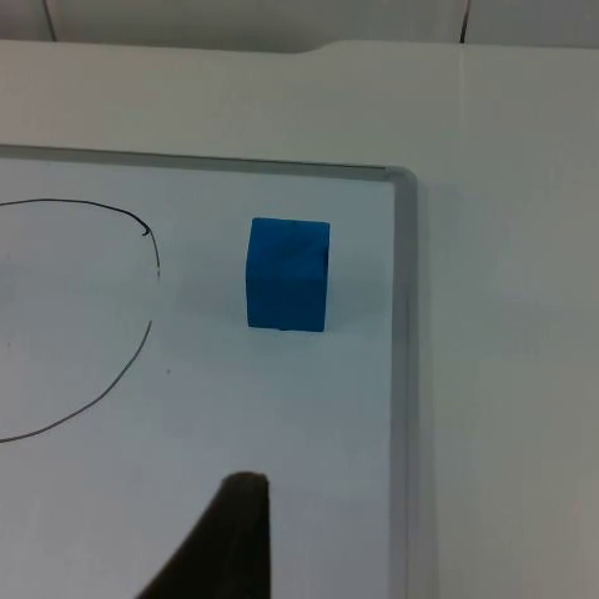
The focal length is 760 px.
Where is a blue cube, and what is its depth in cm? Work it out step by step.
Position in the image: (290, 250)
Opposite edges: (283, 330), (289, 220)
Apparent size = √((289 - 283)² + (330 - 220)²) = 110 px
Real size ≈ 6.8 cm
Distance from the camera = focal length · real size / apparent size = 760 · 6.8 / 110 = 47.0 cm
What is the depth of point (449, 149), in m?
0.61
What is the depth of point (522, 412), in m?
0.44
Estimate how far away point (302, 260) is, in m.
0.45
